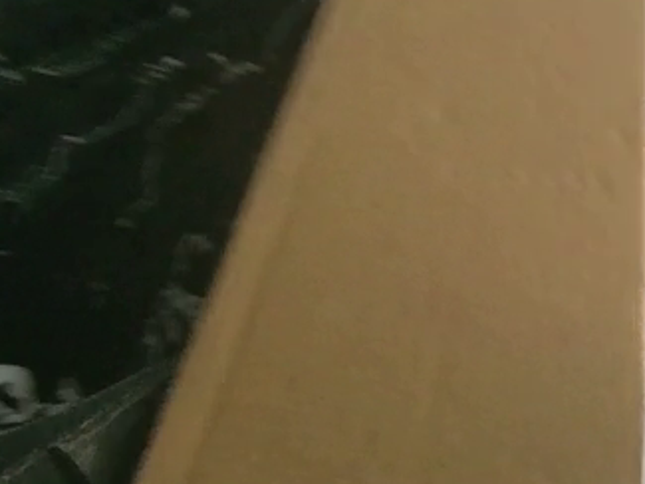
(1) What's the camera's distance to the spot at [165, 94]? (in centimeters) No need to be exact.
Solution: 24 cm
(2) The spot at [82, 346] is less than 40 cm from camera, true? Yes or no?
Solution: yes
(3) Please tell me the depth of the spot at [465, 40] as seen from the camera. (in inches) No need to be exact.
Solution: 5 in
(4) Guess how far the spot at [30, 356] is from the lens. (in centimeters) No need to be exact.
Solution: 21 cm
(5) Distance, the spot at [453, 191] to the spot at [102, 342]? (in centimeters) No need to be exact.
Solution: 14 cm
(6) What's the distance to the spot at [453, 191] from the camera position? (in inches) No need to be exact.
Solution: 4 in
